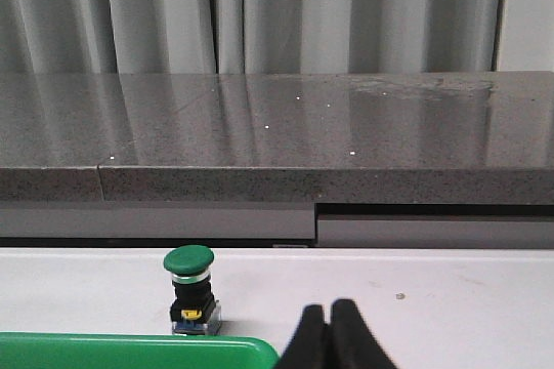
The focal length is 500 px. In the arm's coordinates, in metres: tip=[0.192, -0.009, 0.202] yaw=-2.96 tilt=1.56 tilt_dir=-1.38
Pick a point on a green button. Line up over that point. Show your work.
Green button: pixel (189, 259)
Going straight down, the gripper lands: below the image
Error right in the image ≈ -0.111 m
Error up in the image ≈ 0.248 m
Image right, in the arm's axes = (cos(yaw), sin(yaw)) = (cos(-2.96), sin(-2.96)) = (-0.984, -0.181)
Image up, in the arm's axes = (-sin(yaw), cos(yaw)) = (0.181, -0.984)
Move = error right × image right + error up × image up = -0.111 × (-0.984, -0.181) + 0.248 × (0.181, -0.984) = (0.154, -0.224) m
Goal = tip + move = (0.192, -0.009) + (0.154, -0.224) = (0.346, -0.233) m
Distance to move = √(0.154² + (-0.224)²) = 0.272 m
Lined up before moving (within 0.02 m)? 0.272 ≥ 0.02, so no
